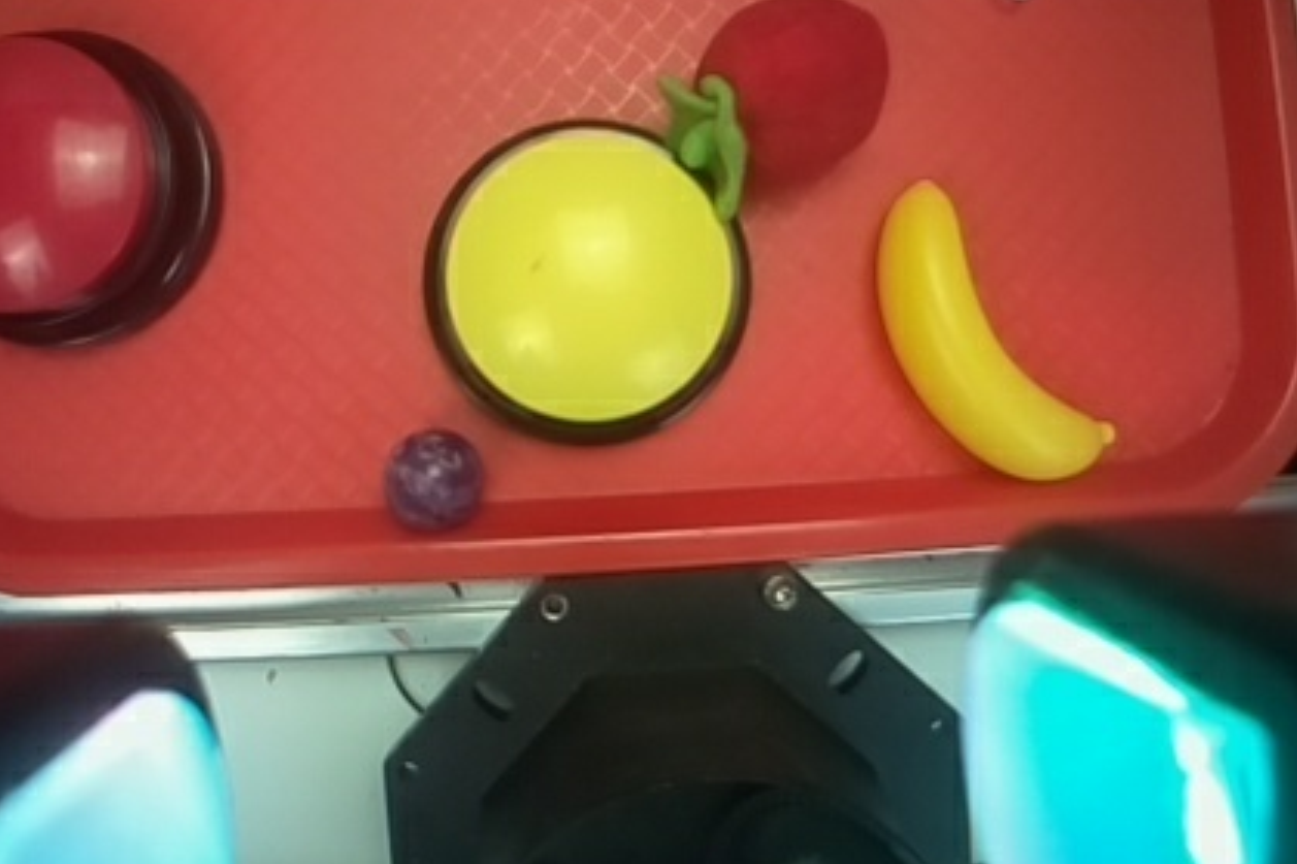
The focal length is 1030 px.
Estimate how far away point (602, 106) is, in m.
0.288
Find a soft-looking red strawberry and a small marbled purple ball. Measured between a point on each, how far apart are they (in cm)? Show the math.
Soft-looking red strawberry: pixel (800, 85), depth ≈ 24.5 cm
Small marbled purple ball: pixel (434, 478), depth ≈ 26.2 cm
Difference across the image ≈ 13.3 cm
Depth difference = 26.2 - 24.5 = 1.7 cm
Straight-line distance = √(difference across the image² + depth difference²) = √(13.3² + 1.7²) = 13.4 cm
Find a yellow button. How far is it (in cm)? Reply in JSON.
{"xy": [583, 274], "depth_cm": 25.0}
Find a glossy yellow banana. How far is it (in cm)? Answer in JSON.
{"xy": [976, 339], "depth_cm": 26.1}
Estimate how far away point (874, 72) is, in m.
0.255
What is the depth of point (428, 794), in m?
0.259
